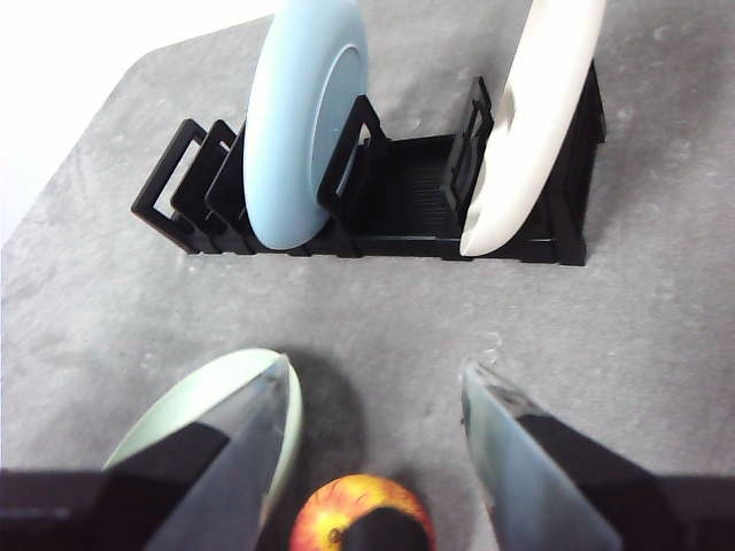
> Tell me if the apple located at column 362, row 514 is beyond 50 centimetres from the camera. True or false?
false
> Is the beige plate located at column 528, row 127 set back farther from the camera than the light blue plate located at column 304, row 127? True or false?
false
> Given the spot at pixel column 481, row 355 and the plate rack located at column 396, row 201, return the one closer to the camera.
The spot at pixel column 481, row 355 is nearer.
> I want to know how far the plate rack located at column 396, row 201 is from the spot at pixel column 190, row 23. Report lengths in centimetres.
Close to 61.9 centimetres.
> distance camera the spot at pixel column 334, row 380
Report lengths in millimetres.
386 millimetres.
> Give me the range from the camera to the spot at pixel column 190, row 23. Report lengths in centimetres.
The spot at pixel column 190, row 23 sits about 84.7 centimetres away.
